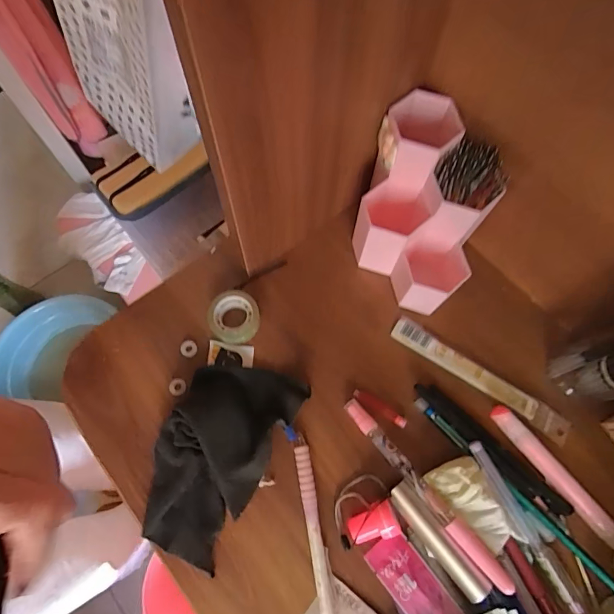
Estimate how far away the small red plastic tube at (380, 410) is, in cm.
36.0
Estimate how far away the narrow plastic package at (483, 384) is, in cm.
37.0
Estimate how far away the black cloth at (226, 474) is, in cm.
32.6
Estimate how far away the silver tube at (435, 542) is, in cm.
30.7
